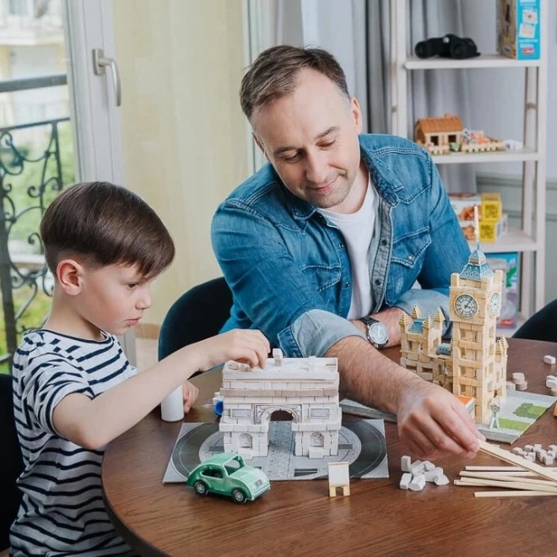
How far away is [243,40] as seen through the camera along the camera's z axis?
3.49 m

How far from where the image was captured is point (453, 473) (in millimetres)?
1288

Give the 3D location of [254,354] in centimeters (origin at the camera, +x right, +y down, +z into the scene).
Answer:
(-4, 11, 135)

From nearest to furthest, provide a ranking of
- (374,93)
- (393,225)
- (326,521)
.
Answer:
(326,521)
(393,225)
(374,93)

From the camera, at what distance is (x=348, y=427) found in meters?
1.43

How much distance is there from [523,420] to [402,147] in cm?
79

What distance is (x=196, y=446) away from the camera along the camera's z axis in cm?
140

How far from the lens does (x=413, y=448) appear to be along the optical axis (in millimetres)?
1312

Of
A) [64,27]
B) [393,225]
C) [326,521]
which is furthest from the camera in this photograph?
[64,27]

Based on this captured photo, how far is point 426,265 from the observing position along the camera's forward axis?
2.03 meters

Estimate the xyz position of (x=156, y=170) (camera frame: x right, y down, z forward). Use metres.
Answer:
(-0.44, -0.39, 3.37)

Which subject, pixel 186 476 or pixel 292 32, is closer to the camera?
pixel 186 476

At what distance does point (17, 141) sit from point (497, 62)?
1556 mm

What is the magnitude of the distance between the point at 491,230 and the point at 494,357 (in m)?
1.85

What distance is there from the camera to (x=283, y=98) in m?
1.71

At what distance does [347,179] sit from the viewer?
1802 mm

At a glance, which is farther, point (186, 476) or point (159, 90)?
point (159, 90)

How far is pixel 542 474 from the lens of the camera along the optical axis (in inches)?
48.6

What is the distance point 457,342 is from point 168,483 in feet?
1.58

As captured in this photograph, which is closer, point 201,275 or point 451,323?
point 451,323

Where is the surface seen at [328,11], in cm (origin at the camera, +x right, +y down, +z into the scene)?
(17, -93, 321)

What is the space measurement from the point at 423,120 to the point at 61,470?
2.12 meters

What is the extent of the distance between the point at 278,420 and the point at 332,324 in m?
0.23
